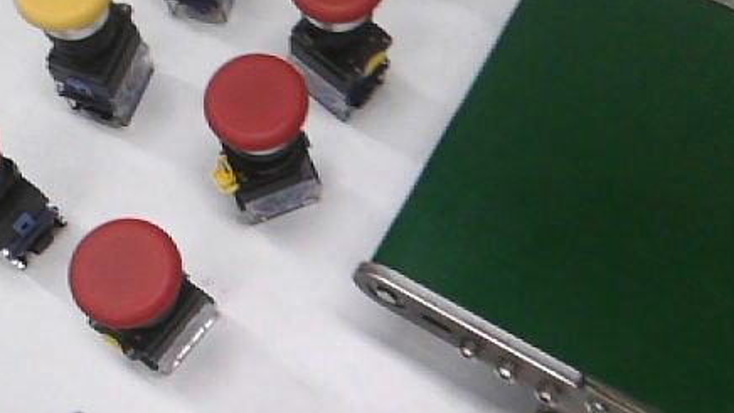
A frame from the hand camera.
### Estimate depth: the red button at (x=128, y=263). [centimeters] Tell me briefly.
The red button at (x=128, y=263) sits 27.9 centimeters from the camera.

### Confirm or deny: the red button at (x=128, y=263) is wider than 5 centimeters. Yes or no?
No.

